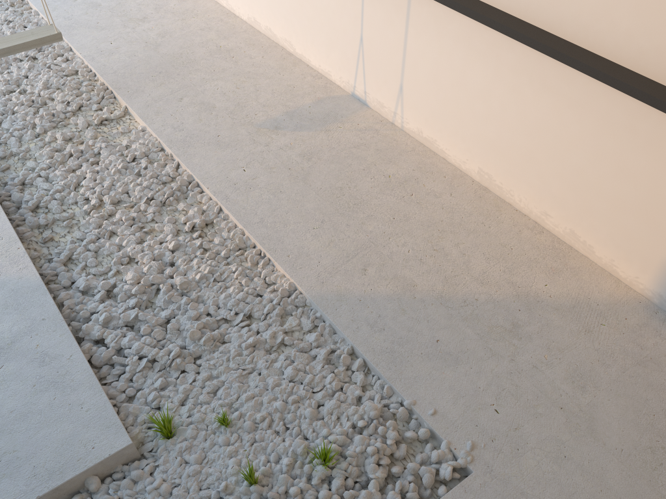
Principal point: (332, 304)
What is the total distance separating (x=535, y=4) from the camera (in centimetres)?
208

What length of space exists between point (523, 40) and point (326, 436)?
158 centimetres

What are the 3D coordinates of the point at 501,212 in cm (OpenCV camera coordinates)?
(77, -42, 263)

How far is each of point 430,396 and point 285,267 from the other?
830 mm

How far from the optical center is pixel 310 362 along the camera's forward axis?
7.04 feet

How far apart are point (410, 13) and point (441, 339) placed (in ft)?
5.04

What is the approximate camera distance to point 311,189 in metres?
2.75

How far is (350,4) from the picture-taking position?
116 inches

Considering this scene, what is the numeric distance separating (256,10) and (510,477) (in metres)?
3.29

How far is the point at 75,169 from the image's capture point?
116 inches

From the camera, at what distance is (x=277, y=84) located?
3.38 meters

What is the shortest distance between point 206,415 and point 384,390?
624 millimetres

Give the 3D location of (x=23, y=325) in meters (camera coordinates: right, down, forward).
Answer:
(-1.16, 0.08, 2.14)

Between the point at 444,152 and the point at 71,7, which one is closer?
the point at 444,152

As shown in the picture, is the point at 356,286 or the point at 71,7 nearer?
the point at 356,286

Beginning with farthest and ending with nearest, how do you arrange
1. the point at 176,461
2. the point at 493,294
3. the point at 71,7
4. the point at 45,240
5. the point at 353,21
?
the point at 71,7 > the point at 353,21 > the point at 45,240 > the point at 493,294 > the point at 176,461

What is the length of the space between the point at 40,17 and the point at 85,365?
10.5 feet

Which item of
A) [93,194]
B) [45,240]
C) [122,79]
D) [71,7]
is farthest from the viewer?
[71,7]

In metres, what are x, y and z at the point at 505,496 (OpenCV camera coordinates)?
(0.53, 0.60, 1.77)

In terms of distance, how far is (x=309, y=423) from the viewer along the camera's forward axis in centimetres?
196

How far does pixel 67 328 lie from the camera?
2133mm

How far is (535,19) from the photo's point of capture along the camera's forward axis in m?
2.10

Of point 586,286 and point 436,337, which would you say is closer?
point 436,337
